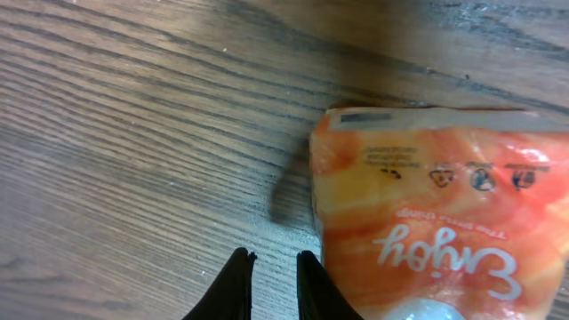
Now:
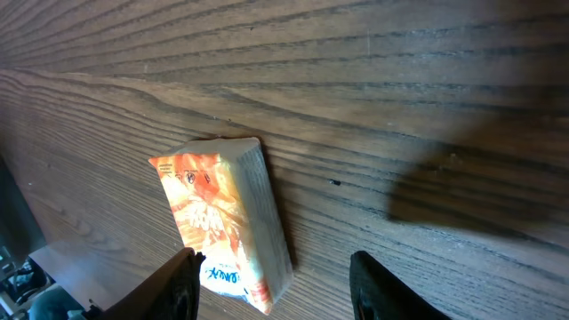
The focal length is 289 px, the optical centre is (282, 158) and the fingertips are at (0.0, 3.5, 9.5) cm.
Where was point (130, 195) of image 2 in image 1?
[117, 193]
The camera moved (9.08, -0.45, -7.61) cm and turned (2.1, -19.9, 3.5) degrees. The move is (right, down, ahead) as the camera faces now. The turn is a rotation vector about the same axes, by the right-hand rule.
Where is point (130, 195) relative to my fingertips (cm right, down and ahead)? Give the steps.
In image 1: (117, 193)
Lens distortion: small
Corrected for the turn = (117, 193) rotated by (-2.1, 19.9, -3.5) degrees = (234, 205)
Shift in x = 234 - 130 = 104 px
Pixels from centre = 234 - 282 = -48 px
Depth = (focal length × move right - pixels from centre × move ahead) / shift = (289 × 9.08 - (-48) × (-7.61)) / 104 = (2624.12 - 365.28) / 104 = 2258.84 / 104 = 21.7 cm
Right of the camera = (x - centre x) × depth / focal length = (130 - 282) × 21.7 / 289 = -11.4 cm
Down from the camera = (y - centre y) × depth / focal length = (195 - 158) × 21.7 / 289 = 2.8 cm
From the fingertips = (right, down, depth) - fingertips = (-11.4, 2.8, 21.7) - (0.0, 3.5, 9.5) = (-11.4, -0.7, 12.2) cm
Between the fingers? no
